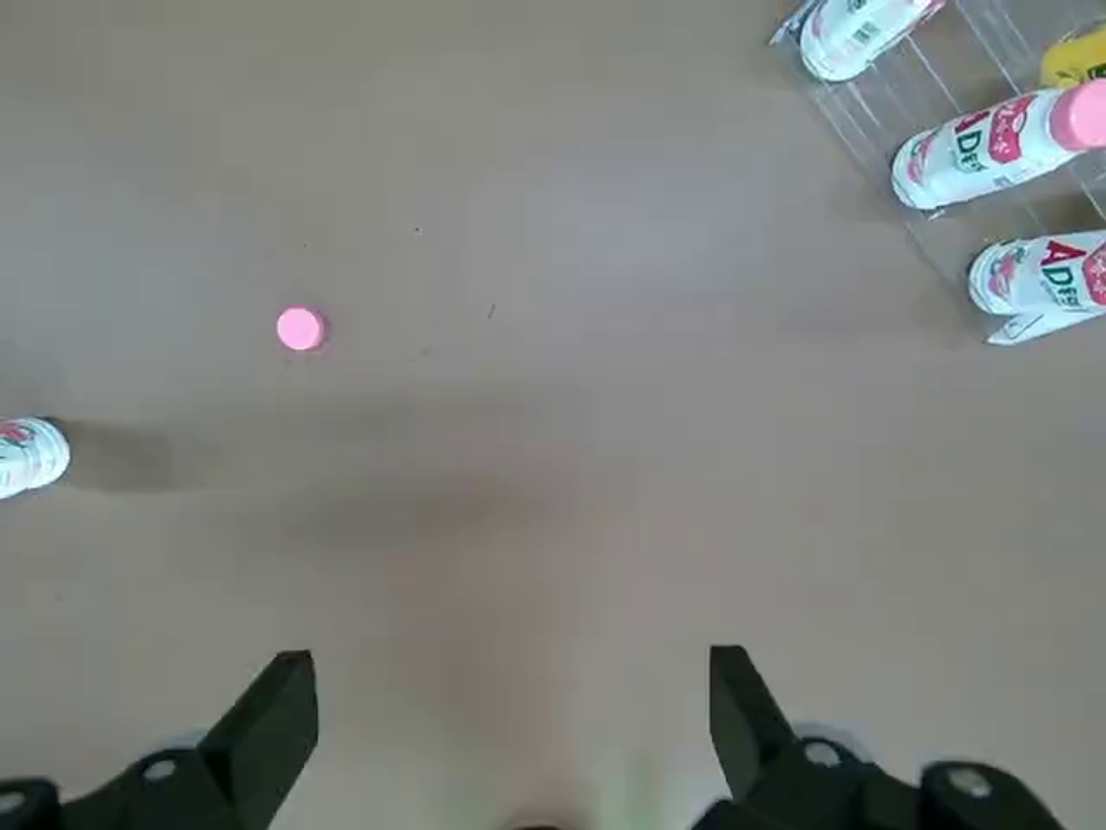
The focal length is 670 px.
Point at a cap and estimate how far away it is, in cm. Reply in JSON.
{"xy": [298, 329], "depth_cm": 61.0}
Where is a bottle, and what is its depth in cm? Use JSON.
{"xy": [26, 455], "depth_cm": 58.2}
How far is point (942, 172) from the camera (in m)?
0.521
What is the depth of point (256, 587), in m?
0.665
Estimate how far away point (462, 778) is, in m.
0.702
